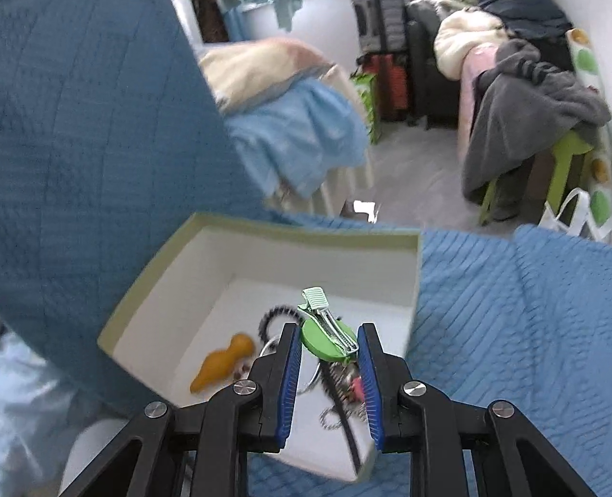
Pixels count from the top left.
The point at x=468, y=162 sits 801 millimeters from the camera.
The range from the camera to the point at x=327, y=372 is 248 millimeters.
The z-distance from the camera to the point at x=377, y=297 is 286 millimeters.
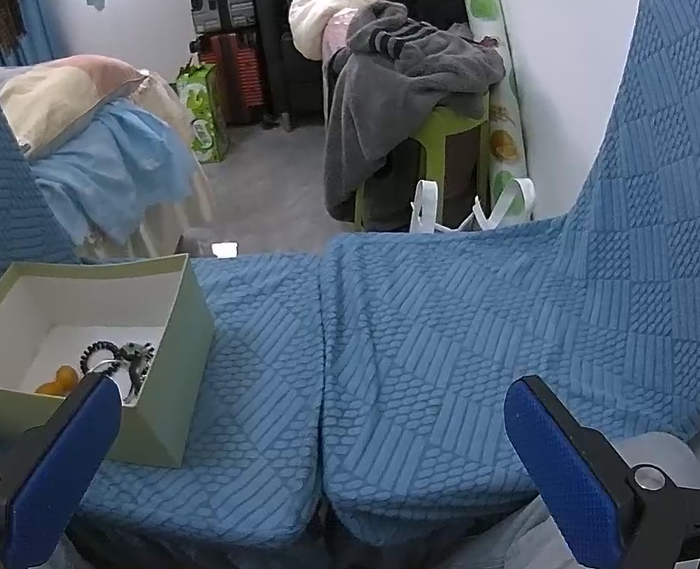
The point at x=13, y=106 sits 524 millimeters from the camera.
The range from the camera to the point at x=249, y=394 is 437 millimeters.
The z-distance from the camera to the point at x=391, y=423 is 410 millimeters.
